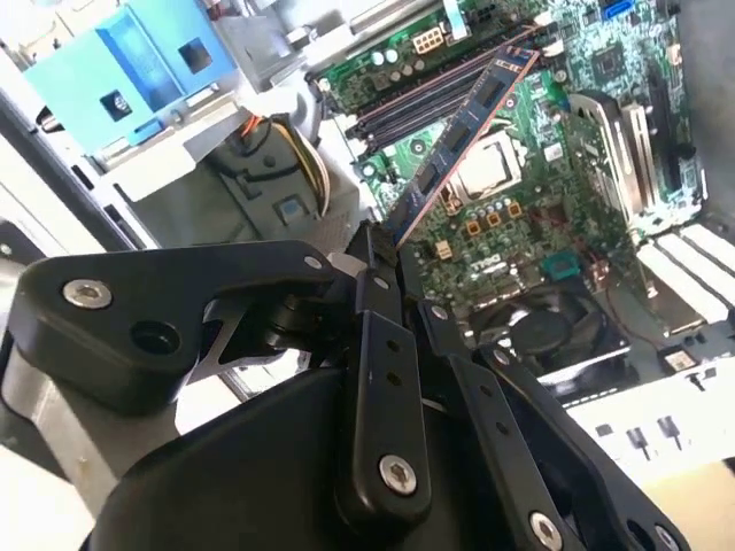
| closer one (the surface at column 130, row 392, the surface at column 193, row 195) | The surface at column 130, row 392. |
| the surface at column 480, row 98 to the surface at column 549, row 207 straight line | 263 millimeters. |
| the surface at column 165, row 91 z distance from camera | 195 millimeters. |
